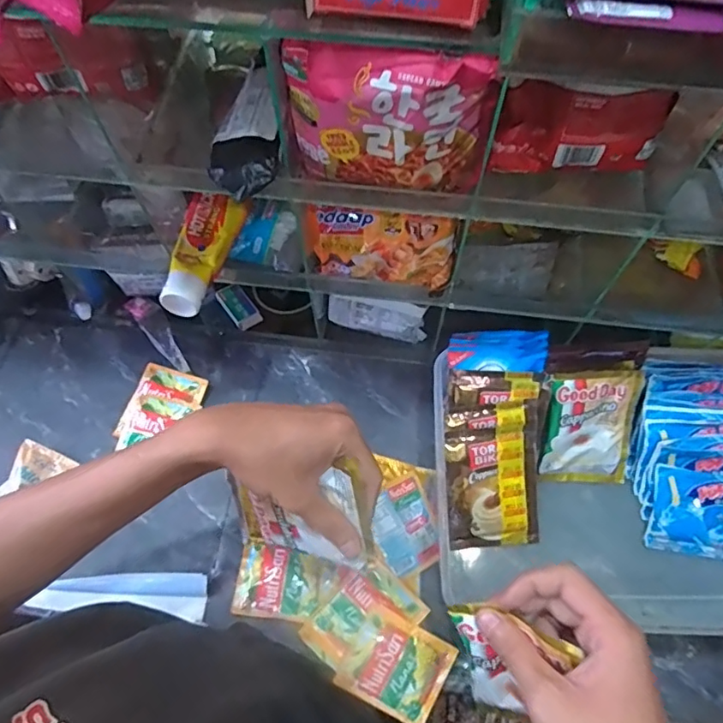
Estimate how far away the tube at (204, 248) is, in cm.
48.9
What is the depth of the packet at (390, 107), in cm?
34.5
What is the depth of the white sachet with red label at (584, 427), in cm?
53.2
